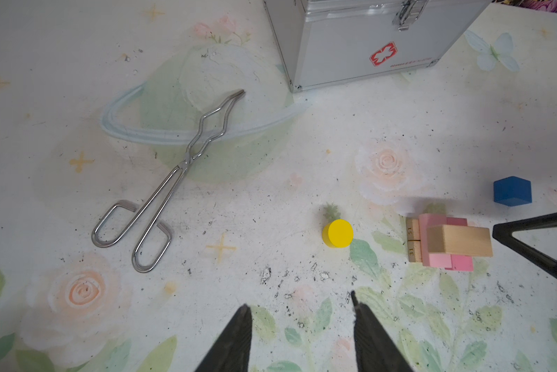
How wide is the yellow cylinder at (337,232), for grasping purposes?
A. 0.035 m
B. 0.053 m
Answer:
A
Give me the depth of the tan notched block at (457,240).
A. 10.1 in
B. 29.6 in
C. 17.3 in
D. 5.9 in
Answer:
A
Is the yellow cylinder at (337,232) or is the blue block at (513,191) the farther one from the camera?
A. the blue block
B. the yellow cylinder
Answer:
A
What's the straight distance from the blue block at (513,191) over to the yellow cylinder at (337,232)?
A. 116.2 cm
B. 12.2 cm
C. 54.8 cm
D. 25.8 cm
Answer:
D
